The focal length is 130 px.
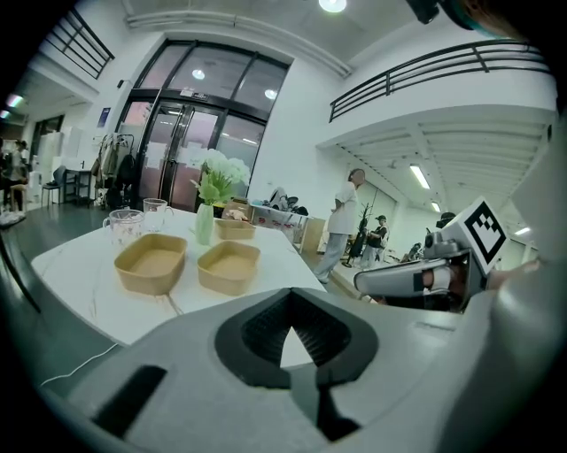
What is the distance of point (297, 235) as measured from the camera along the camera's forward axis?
2.926 meters

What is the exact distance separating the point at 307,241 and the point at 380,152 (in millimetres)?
2846

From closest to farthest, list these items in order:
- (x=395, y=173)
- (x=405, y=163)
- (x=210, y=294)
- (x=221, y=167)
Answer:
(x=210, y=294), (x=221, y=167), (x=405, y=163), (x=395, y=173)

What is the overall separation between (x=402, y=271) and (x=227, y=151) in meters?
3.318

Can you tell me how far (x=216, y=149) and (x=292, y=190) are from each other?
1963mm

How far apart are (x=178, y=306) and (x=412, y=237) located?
710.2 centimetres

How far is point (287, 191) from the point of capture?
119.17 inches

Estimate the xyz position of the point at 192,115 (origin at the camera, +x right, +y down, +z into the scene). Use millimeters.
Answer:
(-2089, -2377, 2065)

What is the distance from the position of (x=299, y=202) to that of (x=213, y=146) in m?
2.343

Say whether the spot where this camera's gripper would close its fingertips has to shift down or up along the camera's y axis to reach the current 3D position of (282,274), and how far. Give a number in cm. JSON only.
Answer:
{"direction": "down", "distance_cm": 9.1}

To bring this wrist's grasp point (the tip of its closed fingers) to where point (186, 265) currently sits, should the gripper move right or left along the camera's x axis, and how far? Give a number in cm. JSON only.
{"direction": "left", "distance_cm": 25.0}

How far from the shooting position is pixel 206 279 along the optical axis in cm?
22.0

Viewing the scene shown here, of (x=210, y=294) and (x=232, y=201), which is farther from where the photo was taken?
(x=232, y=201)

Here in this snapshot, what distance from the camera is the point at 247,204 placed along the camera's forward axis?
242.3 centimetres

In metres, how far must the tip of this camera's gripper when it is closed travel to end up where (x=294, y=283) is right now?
0.246

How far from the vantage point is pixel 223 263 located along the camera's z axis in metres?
0.325

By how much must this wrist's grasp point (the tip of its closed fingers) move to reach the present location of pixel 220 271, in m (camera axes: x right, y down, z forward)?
(-0.170, 0.060, 0.179)

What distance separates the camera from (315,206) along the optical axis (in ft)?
11.063

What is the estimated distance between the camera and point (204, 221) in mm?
365

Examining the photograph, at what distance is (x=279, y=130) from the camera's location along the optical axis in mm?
2640

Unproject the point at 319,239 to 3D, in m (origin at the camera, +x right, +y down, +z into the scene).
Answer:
(0.876, 0.440, 3.686)

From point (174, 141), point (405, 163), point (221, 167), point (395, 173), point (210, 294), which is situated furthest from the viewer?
point (395, 173)

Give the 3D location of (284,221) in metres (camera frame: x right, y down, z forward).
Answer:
(-0.068, -0.043, 2.681)

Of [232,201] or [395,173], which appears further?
[395,173]

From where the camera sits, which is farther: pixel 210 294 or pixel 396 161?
pixel 396 161

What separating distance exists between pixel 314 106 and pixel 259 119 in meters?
1.465

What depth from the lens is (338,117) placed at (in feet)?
8.100
